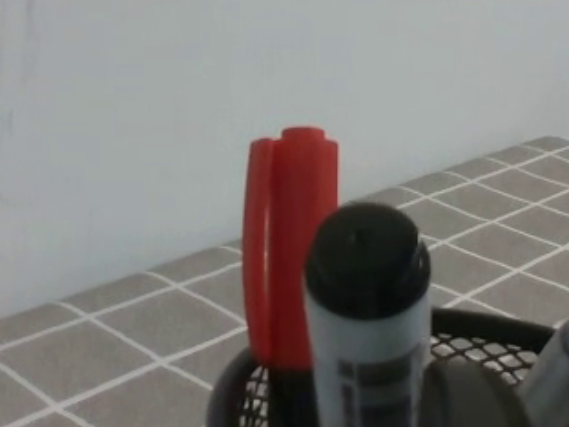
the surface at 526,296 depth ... 0.478 metres
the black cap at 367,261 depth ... 0.130 metres
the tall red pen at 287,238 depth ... 0.177 metres
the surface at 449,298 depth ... 0.466 metres
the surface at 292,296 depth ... 0.178 metres
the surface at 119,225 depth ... 0.443 metres
